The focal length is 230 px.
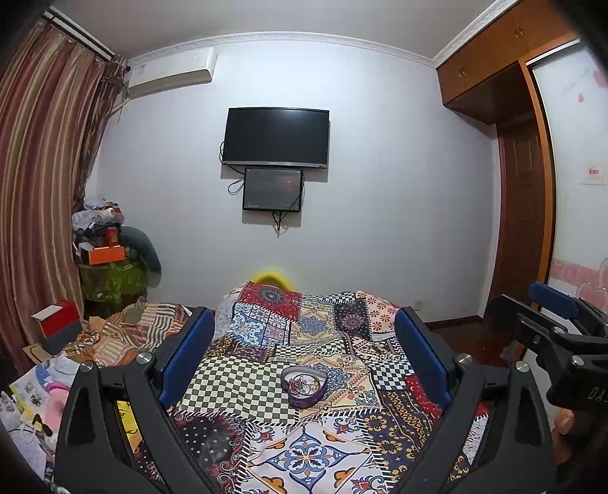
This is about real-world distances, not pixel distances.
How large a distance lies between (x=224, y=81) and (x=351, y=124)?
42.21 inches

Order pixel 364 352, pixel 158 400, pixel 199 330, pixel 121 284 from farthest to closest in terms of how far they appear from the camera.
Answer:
1. pixel 121 284
2. pixel 364 352
3. pixel 199 330
4. pixel 158 400

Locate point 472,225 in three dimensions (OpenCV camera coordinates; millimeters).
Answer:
(1518, -179, 1719)

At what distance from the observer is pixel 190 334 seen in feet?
0.304

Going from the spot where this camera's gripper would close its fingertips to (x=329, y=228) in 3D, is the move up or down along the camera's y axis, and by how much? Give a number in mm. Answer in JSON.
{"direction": "up", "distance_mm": 154}

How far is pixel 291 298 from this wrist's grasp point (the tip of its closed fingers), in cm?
86.1

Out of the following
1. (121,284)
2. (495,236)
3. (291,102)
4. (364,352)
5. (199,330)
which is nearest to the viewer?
(199,330)

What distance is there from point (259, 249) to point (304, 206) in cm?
43.9

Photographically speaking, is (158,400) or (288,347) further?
(288,347)

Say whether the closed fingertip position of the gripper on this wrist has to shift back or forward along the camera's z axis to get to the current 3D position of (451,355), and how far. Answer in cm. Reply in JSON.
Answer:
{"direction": "back", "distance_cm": 5.5}

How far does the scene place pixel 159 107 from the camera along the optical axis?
4.724 feet

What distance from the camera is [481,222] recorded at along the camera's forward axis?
1.722 metres

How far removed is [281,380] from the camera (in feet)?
1.423

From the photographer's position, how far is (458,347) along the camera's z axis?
1.498 meters

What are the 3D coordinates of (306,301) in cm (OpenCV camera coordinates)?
(0.9, 24.1, 97.7)

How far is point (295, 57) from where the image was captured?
145.3cm

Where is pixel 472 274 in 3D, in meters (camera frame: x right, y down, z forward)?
(1.589, 0.285, 1.792)

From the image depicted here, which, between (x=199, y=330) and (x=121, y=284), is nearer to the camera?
(x=199, y=330)

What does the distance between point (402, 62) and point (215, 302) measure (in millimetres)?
2639

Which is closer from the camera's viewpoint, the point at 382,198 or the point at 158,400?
the point at 158,400

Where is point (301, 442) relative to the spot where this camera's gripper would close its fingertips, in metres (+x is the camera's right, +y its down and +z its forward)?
(-0.004, 0.272, 0.134)

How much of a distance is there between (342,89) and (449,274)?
1.789m

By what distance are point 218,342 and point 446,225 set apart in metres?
1.865

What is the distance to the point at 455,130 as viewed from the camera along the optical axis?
159.9 centimetres

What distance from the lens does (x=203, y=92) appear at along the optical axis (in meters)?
1.453

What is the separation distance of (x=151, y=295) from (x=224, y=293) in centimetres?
69.2

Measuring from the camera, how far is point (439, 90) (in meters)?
1.539
